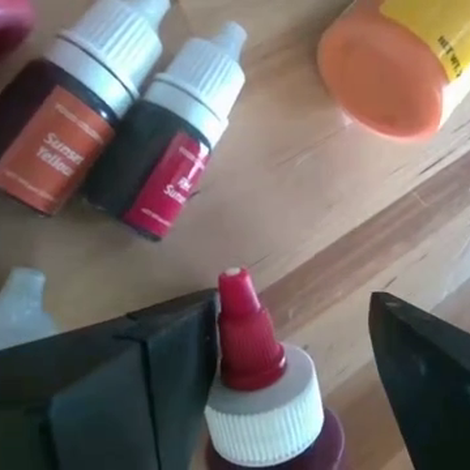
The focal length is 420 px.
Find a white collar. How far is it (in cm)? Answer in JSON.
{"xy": [268, 427], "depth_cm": 8.0}
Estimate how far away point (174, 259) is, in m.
0.09
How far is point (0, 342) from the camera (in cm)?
7.2
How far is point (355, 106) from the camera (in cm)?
9.8
